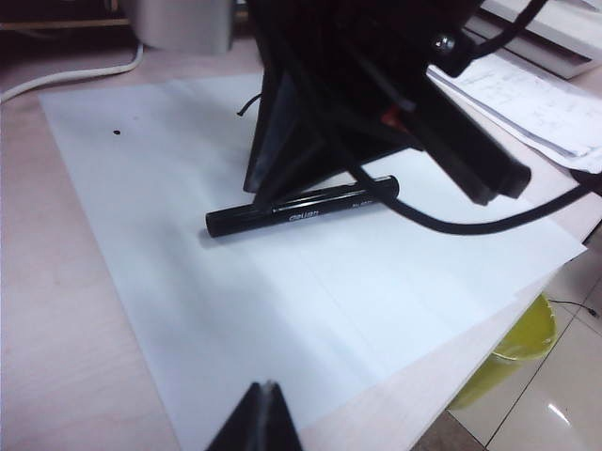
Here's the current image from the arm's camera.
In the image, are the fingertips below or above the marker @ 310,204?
Below.
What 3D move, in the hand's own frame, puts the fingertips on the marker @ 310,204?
0.009 meters to the right, then 0.039 meters down, then 0.179 meters forward.
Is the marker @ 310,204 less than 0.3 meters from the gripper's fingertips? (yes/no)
Yes.
